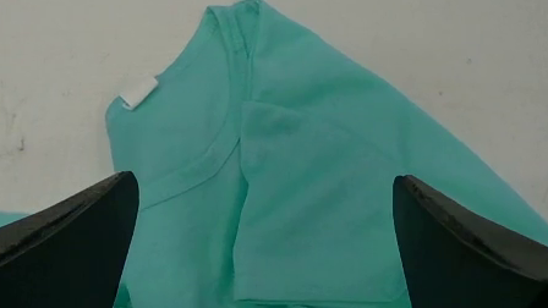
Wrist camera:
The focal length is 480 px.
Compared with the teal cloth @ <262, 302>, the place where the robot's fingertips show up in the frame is higher.
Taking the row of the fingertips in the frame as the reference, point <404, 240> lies below it.
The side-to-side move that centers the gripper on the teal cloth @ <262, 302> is 0.8 cm left.
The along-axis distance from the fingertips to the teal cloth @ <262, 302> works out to 2.3 cm.
